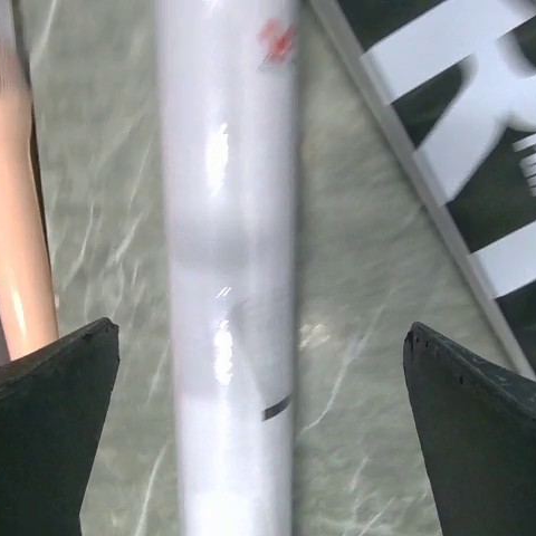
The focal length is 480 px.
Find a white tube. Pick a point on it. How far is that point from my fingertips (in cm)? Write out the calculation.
Where the fingertips would meet: at (261, 327), depth ~ 14.9 cm
White tube: at (228, 88), depth ~ 20.6 cm
Forward = object depth - fingertip depth = 20.6 - 14.9 = 5.7 cm
Right of the fingertips ~ -1.7 cm
Down from the fingertips ~ -9.5 cm
Straight-line distance = sqrt(forward**2 + right**2 + down**2) = sqrt(5.7**2 + (-1.7)**2 + (-9.5)**2) = 11.2 cm
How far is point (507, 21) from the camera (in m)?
0.230
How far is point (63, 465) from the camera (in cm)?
10.9
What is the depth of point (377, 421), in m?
0.295
